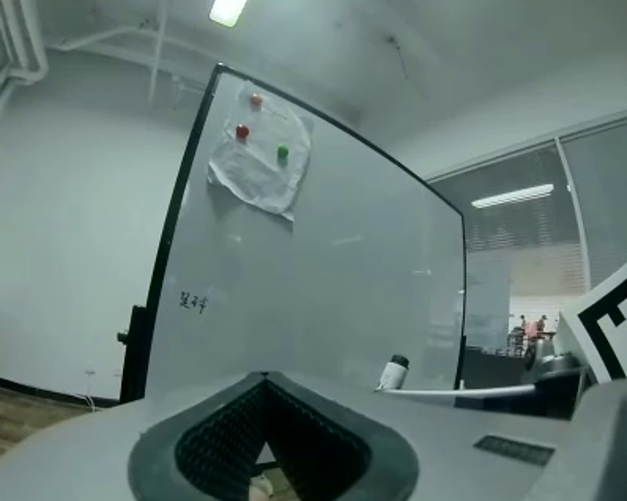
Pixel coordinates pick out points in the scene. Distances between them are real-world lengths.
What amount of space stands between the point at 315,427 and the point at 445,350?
1.013m

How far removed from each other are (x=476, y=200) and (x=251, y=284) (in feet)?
6.336

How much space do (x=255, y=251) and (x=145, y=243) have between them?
6.120 feet

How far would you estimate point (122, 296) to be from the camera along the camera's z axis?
5.160ft

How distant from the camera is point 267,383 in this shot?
9.6 cm

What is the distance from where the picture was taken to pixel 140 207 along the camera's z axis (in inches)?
68.69

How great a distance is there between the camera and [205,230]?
1.303ft

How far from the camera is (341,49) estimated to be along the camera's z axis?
203.3 centimetres

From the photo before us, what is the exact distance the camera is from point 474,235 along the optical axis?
1.681 m

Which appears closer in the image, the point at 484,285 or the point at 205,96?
the point at 205,96

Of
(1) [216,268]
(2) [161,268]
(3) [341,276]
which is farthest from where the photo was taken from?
(3) [341,276]

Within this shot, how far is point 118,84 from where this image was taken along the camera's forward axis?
1.626 m

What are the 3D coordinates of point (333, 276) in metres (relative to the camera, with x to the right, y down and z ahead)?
(0.047, 0.061, 0.561)

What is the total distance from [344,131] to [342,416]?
0.726 m

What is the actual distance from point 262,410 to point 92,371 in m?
2.375

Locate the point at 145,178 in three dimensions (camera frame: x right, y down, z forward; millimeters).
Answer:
(-1512, -684, 1790)

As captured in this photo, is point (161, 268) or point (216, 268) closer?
point (161, 268)

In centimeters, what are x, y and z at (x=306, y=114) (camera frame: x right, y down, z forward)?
(-0.9, -36.3, 58.9)

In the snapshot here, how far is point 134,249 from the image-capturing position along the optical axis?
168.1 centimetres

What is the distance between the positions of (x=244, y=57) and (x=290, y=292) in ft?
8.932

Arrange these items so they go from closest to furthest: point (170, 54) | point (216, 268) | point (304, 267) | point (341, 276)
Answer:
1. point (216, 268)
2. point (304, 267)
3. point (341, 276)
4. point (170, 54)

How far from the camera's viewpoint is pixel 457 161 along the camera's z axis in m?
1.833

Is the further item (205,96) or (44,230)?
(44,230)
